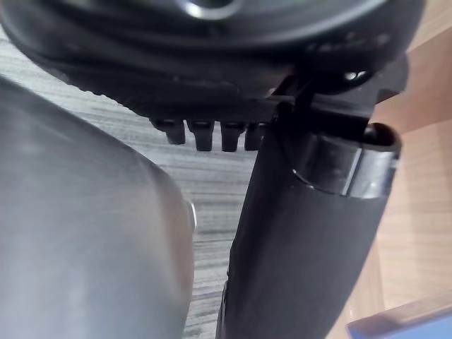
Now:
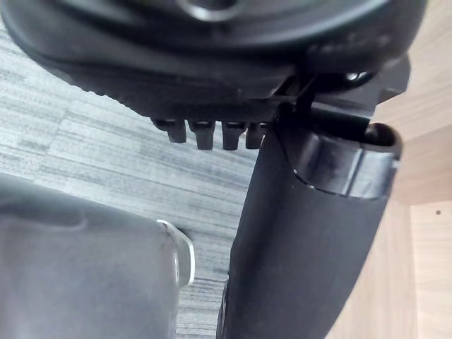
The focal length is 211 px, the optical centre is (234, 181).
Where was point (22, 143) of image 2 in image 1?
out of view
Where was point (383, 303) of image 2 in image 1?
hidden
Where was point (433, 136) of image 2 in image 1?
hidden
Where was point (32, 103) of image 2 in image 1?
out of view
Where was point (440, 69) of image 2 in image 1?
hidden
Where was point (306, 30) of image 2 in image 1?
on the gripper
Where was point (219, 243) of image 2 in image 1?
[199, 209]
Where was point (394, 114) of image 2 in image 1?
hidden
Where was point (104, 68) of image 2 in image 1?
on the gripper
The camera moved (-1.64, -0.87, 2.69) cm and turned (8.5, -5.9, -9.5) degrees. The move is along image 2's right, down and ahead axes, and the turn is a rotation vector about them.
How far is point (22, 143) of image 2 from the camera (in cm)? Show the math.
In image 1: out of view, so can't triangulate
Depth ≈ 41.5 cm
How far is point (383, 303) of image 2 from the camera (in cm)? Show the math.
In image 1: hidden, so can't triangulate
Depth ≈ 55.4 cm
